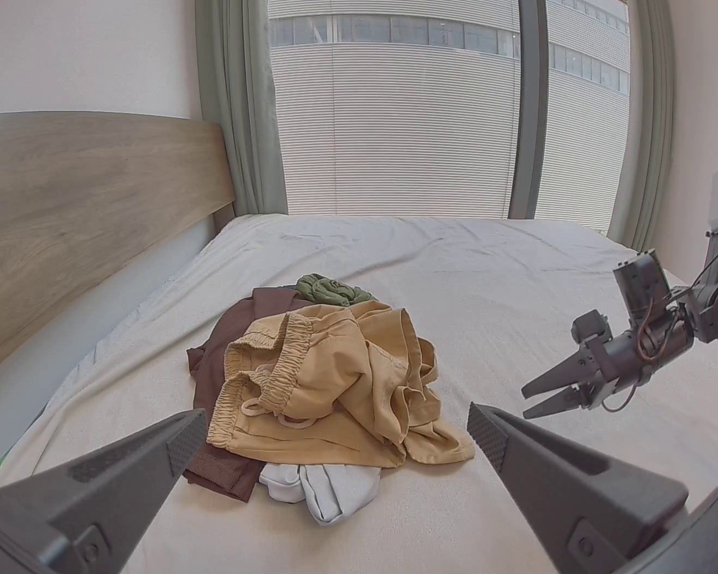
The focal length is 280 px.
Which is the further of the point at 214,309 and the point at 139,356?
the point at 214,309

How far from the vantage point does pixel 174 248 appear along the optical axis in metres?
0.853

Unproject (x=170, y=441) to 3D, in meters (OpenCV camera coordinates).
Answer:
(-0.054, 0.046, 0.066)

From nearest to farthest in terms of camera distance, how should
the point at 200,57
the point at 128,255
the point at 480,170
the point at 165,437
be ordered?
the point at 165,437, the point at 128,255, the point at 200,57, the point at 480,170

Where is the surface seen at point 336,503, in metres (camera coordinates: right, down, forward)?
(-0.017, 0.206, 0.231)

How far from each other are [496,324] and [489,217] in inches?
46.64

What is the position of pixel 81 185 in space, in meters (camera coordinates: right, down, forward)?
(-0.588, -0.210, 0.411)

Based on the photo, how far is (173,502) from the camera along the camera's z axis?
23.6 centimetres

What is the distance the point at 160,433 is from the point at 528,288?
85.2 cm

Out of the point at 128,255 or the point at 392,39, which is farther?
the point at 392,39

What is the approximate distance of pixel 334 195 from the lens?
1.436m

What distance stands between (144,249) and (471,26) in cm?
179.7

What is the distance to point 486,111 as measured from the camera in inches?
51.44

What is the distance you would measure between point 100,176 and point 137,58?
1.605ft

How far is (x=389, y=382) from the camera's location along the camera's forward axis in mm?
326

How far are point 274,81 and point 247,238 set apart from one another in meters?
0.850

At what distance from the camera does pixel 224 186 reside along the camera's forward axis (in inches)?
46.19

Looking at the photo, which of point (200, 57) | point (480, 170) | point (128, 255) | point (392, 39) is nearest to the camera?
point (128, 255)

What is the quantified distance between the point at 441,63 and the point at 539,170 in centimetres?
77.7

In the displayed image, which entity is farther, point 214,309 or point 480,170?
point 480,170

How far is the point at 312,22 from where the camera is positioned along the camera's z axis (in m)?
1.043

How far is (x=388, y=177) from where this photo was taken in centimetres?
142.2

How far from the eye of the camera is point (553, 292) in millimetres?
711
